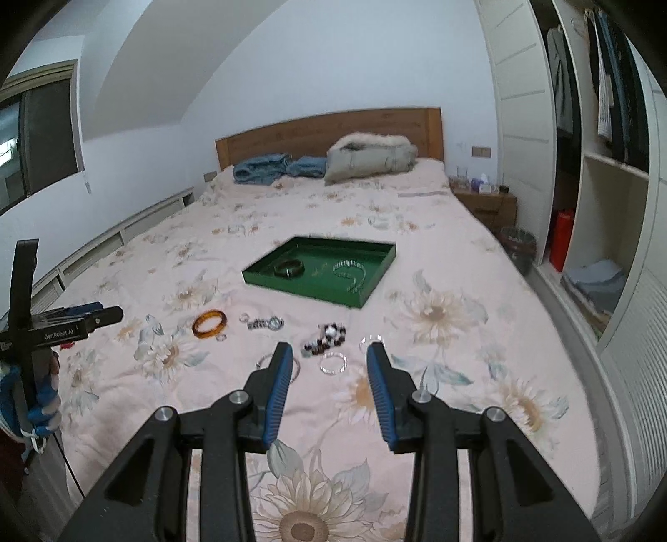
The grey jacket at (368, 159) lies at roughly 1308 millimeters from the camera.
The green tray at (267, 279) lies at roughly 536 millimeters from the camera.
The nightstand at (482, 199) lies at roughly 1361 millimeters from the camera.
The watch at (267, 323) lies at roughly 447 millimeters from the camera.
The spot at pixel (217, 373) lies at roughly 353 millimeters from the camera.
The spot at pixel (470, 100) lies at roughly 1314 millimeters from the camera.
